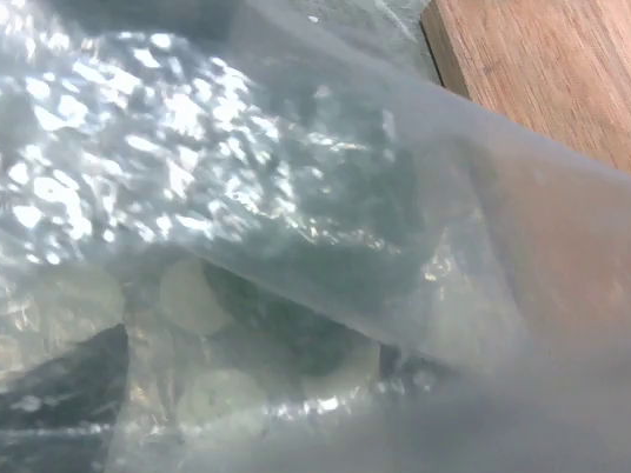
In the gripper's forward direction, the gap from the tips to the wooden board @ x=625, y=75 measures 5.9 in.
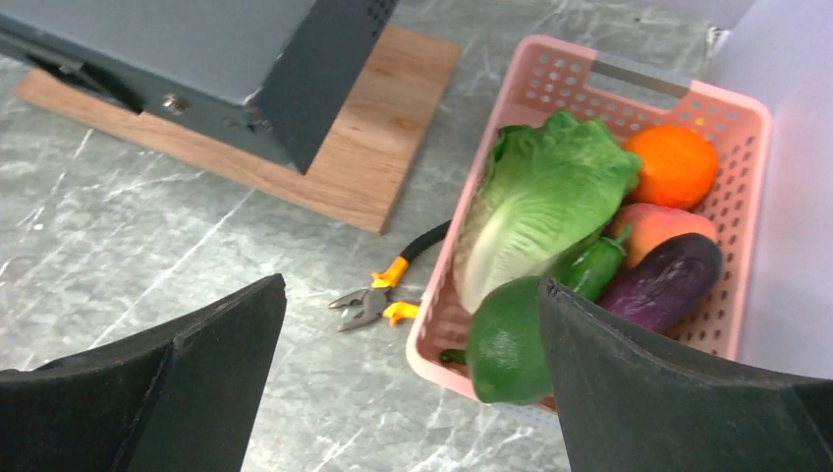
In the gripper's forward direction, the gap from the tips to the green pepper @ x=591, y=270 measures 3.6 in.
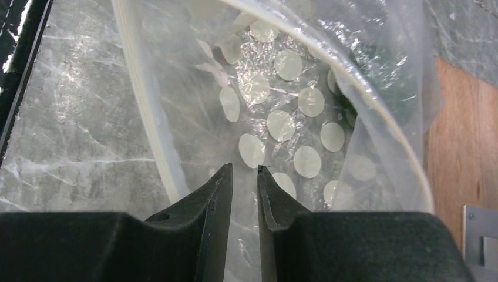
In the gripper's forward direction, the gap from the tips to the wooden board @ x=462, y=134 measures 4.9 in.
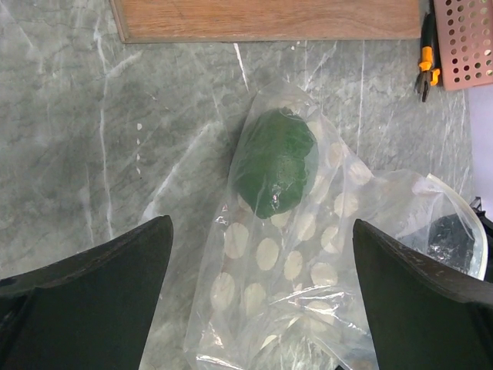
In the gripper's forward direction, the gap from the tips to the wooden board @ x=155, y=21 measures 5.3 in.
